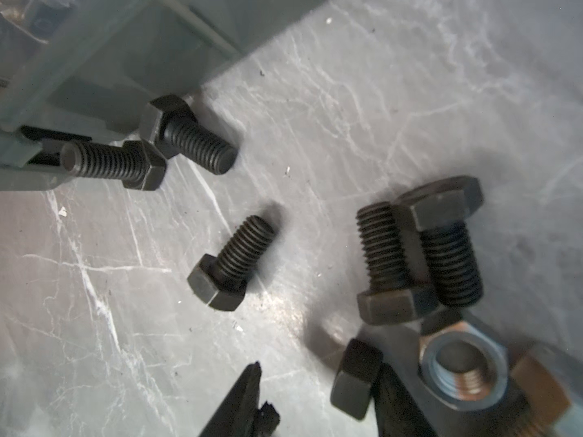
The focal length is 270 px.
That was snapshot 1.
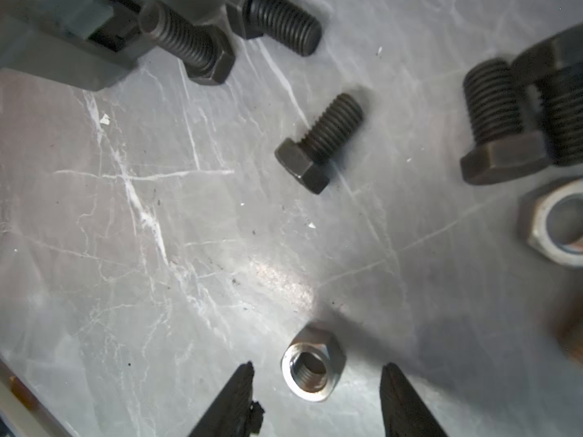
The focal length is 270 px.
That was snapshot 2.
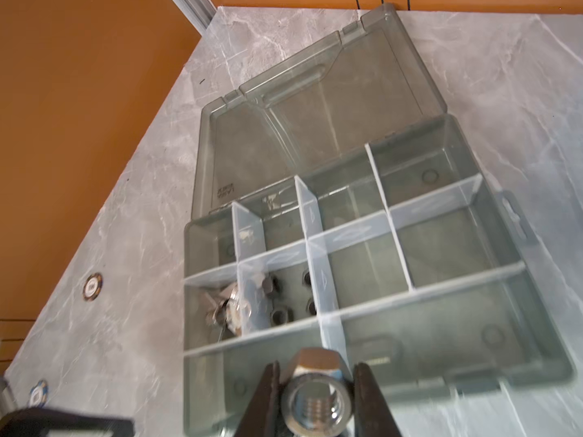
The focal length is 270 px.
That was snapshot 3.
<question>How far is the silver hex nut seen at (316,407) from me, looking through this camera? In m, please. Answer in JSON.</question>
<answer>{"answer_m": 0.073}</answer>
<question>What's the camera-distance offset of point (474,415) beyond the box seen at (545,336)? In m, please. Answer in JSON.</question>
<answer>{"answer_m": 0.029}</answer>
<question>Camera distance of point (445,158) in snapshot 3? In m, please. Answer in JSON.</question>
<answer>{"answer_m": 0.256}</answer>
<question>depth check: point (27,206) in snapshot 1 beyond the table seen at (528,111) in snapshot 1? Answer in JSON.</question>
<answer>{"answer": true}</answer>
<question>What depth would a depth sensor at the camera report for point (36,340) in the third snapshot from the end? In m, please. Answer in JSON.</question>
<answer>{"answer_m": 0.205}</answer>
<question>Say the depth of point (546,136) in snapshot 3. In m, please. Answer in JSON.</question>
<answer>{"answer_m": 0.224}</answer>
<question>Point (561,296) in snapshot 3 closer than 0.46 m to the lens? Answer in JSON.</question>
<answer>{"answer": true}</answer>
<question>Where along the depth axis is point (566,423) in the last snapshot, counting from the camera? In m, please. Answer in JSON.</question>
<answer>{"answer_m": 0.169}</answer>
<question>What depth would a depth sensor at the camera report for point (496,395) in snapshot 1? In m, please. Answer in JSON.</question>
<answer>{"answer_m": 0.072}</answer>
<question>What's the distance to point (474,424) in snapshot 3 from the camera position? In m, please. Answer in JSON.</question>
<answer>{"answer_m": 0.192}</answer>
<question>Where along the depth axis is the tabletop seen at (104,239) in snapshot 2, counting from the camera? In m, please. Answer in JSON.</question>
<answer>{"answer_m": 0.176}</answer>
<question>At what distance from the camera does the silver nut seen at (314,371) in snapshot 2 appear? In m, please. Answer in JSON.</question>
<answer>{"answer_m": 0.118}</answer>
